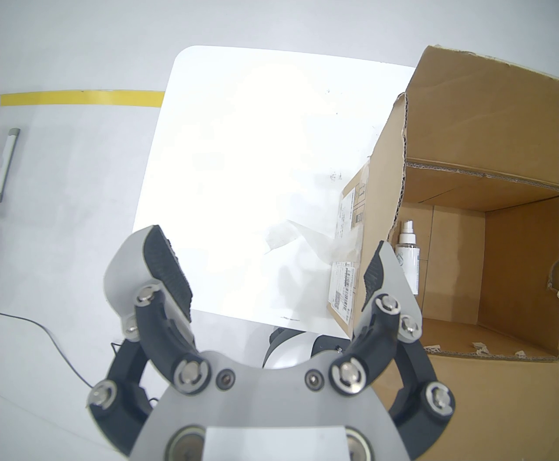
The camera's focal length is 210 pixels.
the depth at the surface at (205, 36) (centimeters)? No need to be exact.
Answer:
115 centimeters
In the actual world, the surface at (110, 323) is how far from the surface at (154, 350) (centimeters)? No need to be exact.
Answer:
134 centimeters
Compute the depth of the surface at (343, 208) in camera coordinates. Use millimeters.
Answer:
379 millimeters
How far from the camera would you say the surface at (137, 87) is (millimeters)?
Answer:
1155 millimeters
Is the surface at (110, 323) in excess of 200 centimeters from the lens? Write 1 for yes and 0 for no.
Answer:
0
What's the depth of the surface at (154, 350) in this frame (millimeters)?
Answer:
61 millimeters
